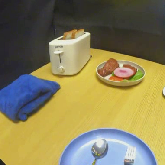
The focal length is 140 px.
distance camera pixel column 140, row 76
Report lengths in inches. approximately 21.3in
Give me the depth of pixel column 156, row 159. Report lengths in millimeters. approximately 215mm
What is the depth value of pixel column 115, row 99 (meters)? approximately 0.457m
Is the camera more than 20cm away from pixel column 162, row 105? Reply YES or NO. YES
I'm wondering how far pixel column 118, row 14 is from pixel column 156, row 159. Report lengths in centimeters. approximately 79.8cm
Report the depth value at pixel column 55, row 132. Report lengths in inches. approximately 14.4in
